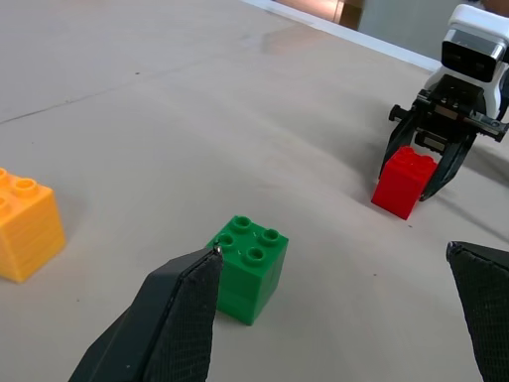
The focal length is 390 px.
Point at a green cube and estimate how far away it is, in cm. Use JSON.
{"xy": [254, 248], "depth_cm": 18.0}
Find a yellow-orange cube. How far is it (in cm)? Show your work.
Pixel: (25, 235)
Edges: (24, 178), (24, 280)
Apparent span = 280 - 178 = 102 px
Physical span ≈ 4.8 cm
Depth = focal length * physical span / apparent span = 390 * 4.8 / 102 = 18.4 cm
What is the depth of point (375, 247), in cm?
26.5
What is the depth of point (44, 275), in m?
0.19
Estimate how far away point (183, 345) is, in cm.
7.1
